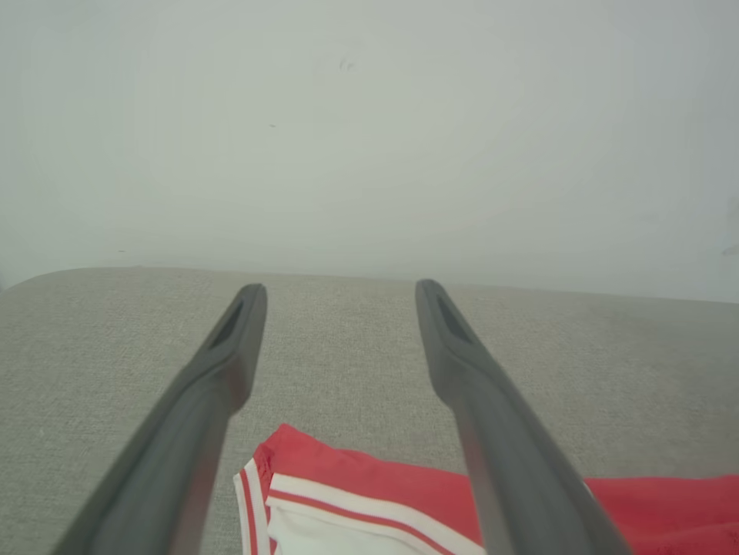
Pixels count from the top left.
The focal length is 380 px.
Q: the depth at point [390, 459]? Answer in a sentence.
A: The depth of point [390, 459] is 262 millimeters.
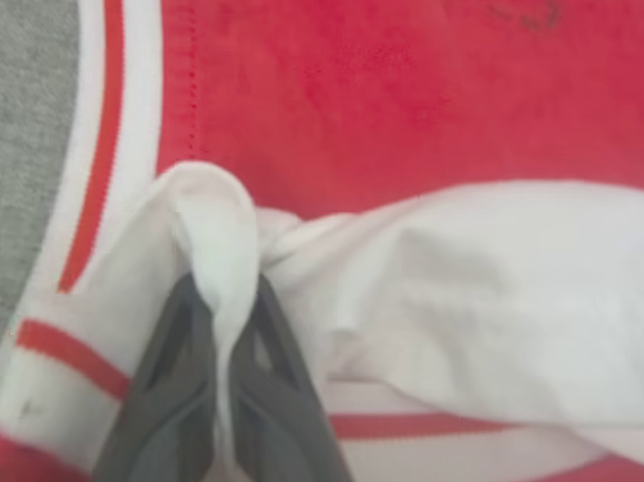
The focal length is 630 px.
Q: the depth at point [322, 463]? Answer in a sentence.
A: The depth of point [322, 463] is 68 millimeters.
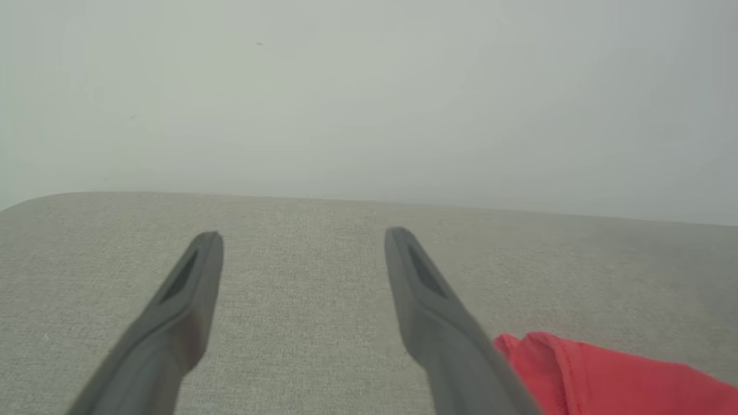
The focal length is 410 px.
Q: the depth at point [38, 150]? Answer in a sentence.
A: The depth of point [38, 150] is 651 millimeters.
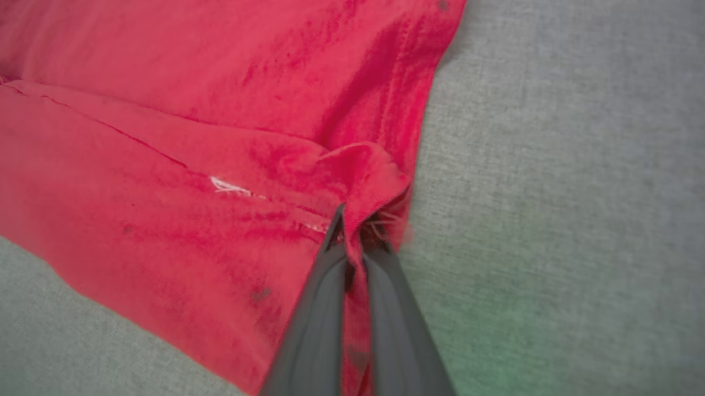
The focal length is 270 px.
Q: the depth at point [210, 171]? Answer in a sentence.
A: The depth of point [210, 171] is 116 millimeters.
